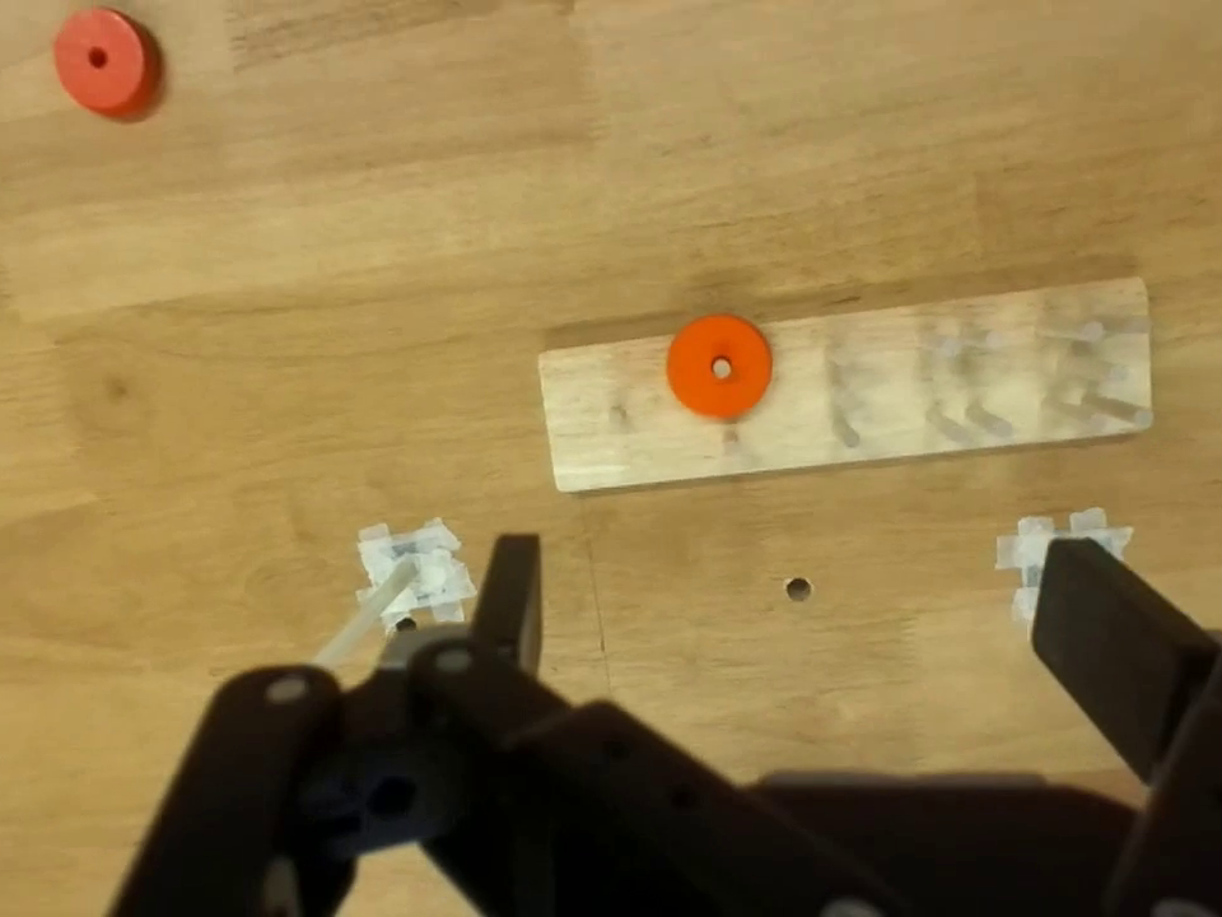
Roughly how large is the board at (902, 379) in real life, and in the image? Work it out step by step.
Real span ≈ 21.7 cm
Opposite edges: (546, 417), (1152, 353)
Span in the image = √((1152 - 546)² + (417 - 353)²) = 609 px
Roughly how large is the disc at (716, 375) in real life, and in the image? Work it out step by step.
Real span ≈ 3.8 cm
Opposite edges: (707, 418), (731, 315)
Span in the image = √((731 - 707)² + (418 - 315)²) = 106 px
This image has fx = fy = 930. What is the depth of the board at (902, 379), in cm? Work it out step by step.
Distance from the camera = focal length · real span / span in the image = 930 · 21.7 / 609 = 33.1 cm
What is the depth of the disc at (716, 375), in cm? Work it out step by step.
Distance from the camera = focal length · real span / span in the image = 930 · 3.8 / 106 = 33.3 cm
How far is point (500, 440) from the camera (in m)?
0.366
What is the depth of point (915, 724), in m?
0.370
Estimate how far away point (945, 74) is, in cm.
32.8
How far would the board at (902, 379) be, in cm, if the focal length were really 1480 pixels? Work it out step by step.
Distance from the camera = focal length · real span / span in the image = 1480 · 21.7 / 609 = 52.7 cm
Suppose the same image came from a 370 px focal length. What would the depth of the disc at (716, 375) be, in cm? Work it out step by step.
Distance from the camera = focal length · real span / span in the image = 370 · 3.8 / 106 = 13.3 cm
